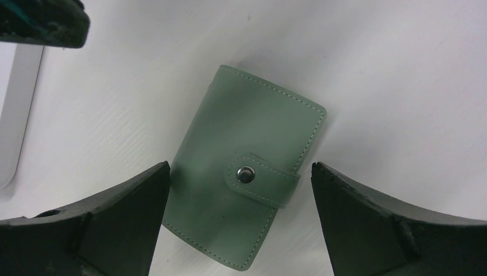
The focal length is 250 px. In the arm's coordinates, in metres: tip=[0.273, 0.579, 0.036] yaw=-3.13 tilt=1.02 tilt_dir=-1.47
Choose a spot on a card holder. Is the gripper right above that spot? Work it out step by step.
Card holder: at (247, 167)
Where the gripper would land: (239, 166)
Offset right in the picture ≈ 0.006 m
Offset up in the picture ≈ -0.001 m
Picture right, in the arm's axes = (cos(yaw), sin(yaw)) = (cos(-3.13), sin(-3.13)) = (-1.000, -0.012)
Picture up, in the arm's axes = (-sin(yaw), cos(yaw)) = (0.012, -1.000)
Move = offset right × picture right + offset up × picture up = 0.006 × (-1.000, -0.012) + (-0.001) × (0.012, -1.000) = (-0.006, 0.001) m
Target = tip + move = (0.273, 0.579) + (-0.006, 0.001) = (0.267, 0.580) m
Distance to move = √((-0.006)² + 0.001²) = 0.006 m
Lined up (within 0.02 m)? 0.006 < 0.02, so yes
